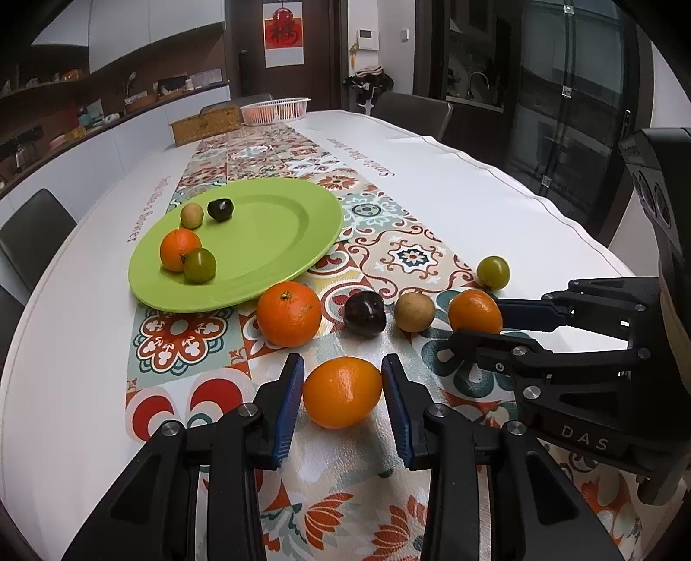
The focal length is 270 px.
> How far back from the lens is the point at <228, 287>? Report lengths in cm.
17.9 centimetres
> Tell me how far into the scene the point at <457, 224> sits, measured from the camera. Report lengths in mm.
267 millimetres
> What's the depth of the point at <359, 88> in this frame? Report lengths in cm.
165.0 centimetres
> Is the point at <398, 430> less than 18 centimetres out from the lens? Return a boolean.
True
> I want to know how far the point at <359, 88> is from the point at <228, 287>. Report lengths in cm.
220.1 centimetres
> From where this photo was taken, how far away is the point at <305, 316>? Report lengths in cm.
14.8 centimetres
